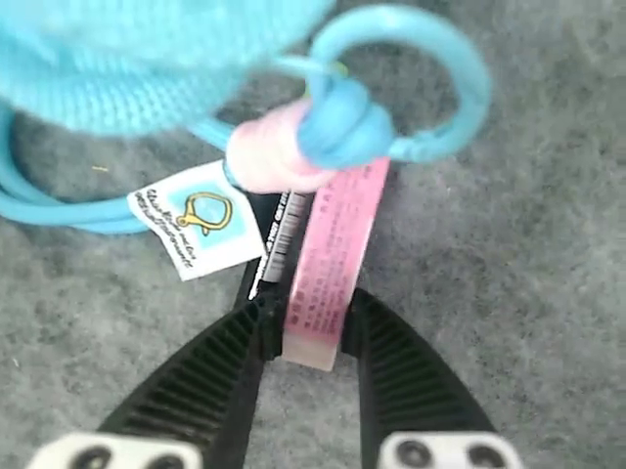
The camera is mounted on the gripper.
Input: i need the depth for pixel (189, 221)
A rough figure will do. Write numbers in words.
Output: Twelve centimetres.
Input: For this image, determine the depth of the pink tag @ (328, 275). A rough figure will do. Write numbers in words.
Output: Eleven centimetres.
Input: how far away is pixel (435, 183) from the camera in this shot
A rough figure will do. Write numbers in words.
Output: Thirteen centimetres.
Input: Please compute the straight-line distance between pixel (295, 327) and pixel (232, 179). A rough figure will do. Write numbers in words.
Output: Four centimetres.
Input: How far is pixel (378, 316) from where the picture was taken? A rough figure will do. Write numbers in words.
Output: Eleven centimetres.
Input: Which is closest to the camera between pixel (368, 388) and pixel (120, 397)?
Output: Pixel (368, 388).
